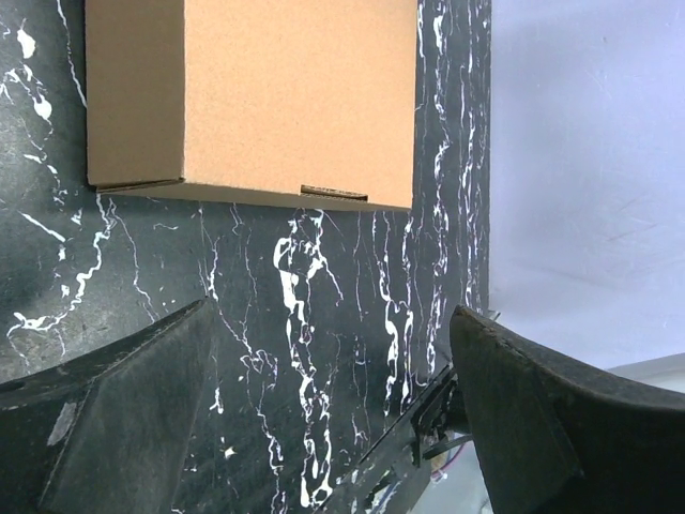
1. Please verify whether the lens is less than 10 centimeters from the box near (257, 96). (Y/N)
N.
2. Less than 30 centimeters between the lens and pixel (343, 126)? (Y/N)
Y.
3. What distance is there between the box near (257, 96) and pixel (591, 60)?
About 68.0 centimeters, straight-line.
4. Say the depth of pixel (321, 447).
That's 32.5 centimeters.
5. I want to know how far pixel (591, 60) is from the camera.
63.5 centimeters or so.
6. Looking at this photo, would you say pixel (110, 193) is nearer to the camera than pixel (551, 91)? (Y/N)
Y.
7. Can you tell how far pixel (612, 102) is from the camera?
About 63.0 centimeters.
